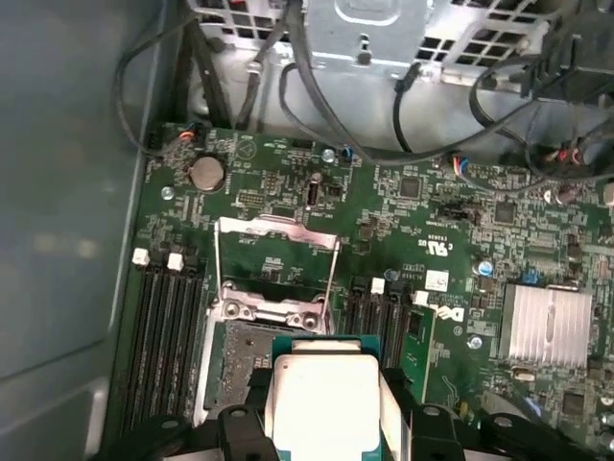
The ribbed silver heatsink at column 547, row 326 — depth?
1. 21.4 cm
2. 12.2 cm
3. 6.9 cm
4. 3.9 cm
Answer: 1
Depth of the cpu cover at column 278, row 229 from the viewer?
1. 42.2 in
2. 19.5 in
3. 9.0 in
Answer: 3
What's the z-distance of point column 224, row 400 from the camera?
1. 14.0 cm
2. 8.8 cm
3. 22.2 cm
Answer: 3
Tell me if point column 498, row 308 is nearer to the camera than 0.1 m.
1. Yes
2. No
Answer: 2
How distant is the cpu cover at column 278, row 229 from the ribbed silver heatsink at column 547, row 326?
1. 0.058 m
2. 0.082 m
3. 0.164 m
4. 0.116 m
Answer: 3
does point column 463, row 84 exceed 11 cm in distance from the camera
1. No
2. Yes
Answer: 2
